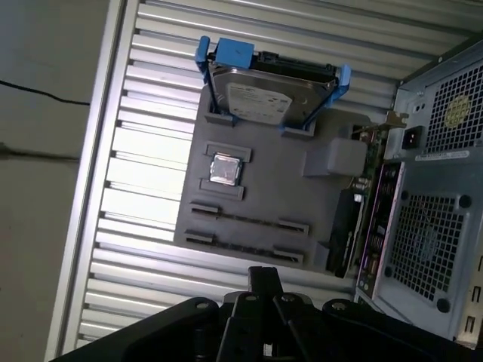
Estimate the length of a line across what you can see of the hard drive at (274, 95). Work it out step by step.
Actual span ≈ 10.5 cm
Endpoints: (215, 94), (327, 97)
Span in the image = √((327 − 215)² + (97 − 94)²) = 112 px
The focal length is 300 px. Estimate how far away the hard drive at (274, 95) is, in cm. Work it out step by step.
Depth = focal length × actual span ÷ span in the image = 300 × 10.5 ÷ 112 = 28.1 cm
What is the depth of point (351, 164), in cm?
23.6
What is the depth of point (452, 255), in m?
0.231
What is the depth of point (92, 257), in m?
0.379
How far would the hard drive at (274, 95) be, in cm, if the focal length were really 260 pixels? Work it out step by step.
Depth = focal length × actual span ÷ span in the image = 260 × 10.5 ÷ 112 = 24.4 cm
